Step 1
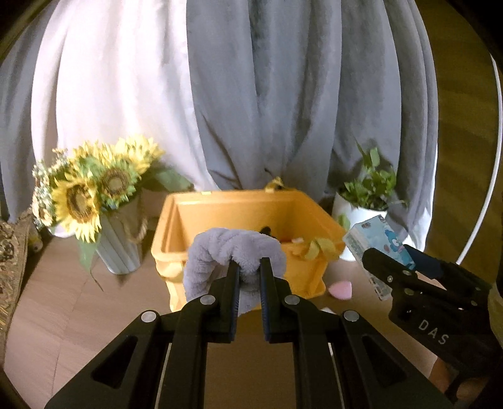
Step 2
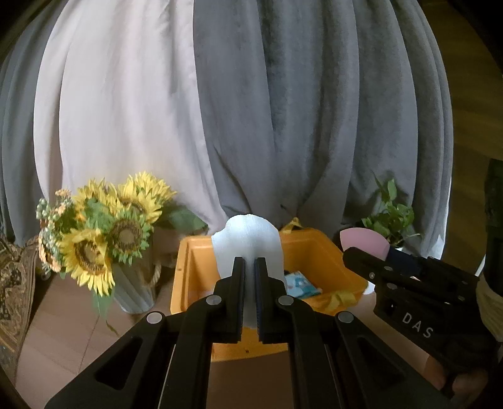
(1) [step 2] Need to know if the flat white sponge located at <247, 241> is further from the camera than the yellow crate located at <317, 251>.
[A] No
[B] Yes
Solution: A
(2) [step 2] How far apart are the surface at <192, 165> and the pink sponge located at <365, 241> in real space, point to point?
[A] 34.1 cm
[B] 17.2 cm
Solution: A
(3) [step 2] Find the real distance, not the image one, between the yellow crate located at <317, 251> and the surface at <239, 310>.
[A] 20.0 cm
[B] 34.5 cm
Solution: B
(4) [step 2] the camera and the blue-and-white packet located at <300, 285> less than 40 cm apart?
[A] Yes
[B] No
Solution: A
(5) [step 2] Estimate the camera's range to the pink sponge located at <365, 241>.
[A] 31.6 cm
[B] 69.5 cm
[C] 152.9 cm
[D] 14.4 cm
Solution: D
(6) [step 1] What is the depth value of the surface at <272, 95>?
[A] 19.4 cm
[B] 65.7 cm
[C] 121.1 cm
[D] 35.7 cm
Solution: D
